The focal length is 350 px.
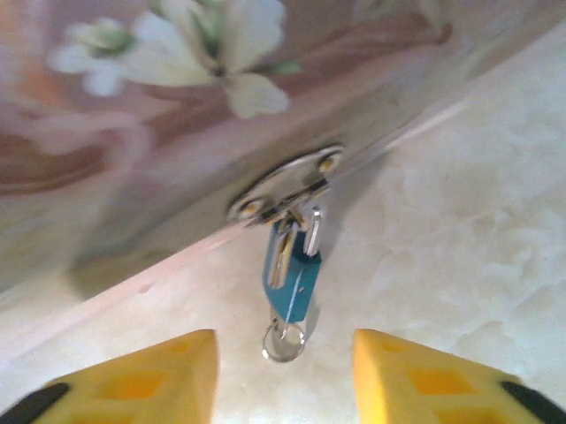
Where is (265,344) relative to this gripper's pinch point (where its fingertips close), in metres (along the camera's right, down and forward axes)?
(-0.007, 0.012, 0.036)

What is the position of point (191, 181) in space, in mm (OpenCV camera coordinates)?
(-13, -5, 49)

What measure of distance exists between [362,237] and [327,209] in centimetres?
1.7

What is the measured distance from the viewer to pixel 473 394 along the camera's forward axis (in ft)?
0.199

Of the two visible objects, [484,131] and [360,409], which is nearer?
[360,409]

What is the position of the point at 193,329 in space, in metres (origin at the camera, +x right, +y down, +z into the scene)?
(-0.034, 0.042, 0.130)

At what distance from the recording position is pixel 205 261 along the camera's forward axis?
0.133 metres

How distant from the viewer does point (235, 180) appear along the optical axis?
0.051 metres

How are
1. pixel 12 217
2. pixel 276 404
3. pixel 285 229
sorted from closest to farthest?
pixel 12 217 < pixel 285 229 < pixel 276 404

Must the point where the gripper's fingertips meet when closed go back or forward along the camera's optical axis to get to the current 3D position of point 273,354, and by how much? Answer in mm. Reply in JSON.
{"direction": "forward", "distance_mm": 35}

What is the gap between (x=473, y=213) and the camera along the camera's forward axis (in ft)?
0.444

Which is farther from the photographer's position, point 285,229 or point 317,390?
point 317,390

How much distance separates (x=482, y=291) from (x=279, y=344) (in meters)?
0.080

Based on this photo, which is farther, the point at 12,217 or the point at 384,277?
the point at 384,277

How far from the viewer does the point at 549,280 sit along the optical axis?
13.2 centimetres

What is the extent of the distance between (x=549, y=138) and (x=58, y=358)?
0.687 ft

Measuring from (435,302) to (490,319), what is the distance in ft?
0.071

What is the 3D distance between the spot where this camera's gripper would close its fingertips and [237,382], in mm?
46

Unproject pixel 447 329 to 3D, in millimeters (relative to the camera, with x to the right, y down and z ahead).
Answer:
(62, 43, 130)

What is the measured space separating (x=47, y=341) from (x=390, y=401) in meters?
0.126

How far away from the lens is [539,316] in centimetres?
13.0

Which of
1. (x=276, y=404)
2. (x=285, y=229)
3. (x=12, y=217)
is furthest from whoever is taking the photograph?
(x=276, y=404)

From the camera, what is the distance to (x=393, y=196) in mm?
136

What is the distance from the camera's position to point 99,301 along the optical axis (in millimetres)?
131

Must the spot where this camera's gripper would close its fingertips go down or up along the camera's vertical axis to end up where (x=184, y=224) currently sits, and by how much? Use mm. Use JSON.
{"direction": "up", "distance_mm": 34}

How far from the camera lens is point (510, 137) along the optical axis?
13.9cm
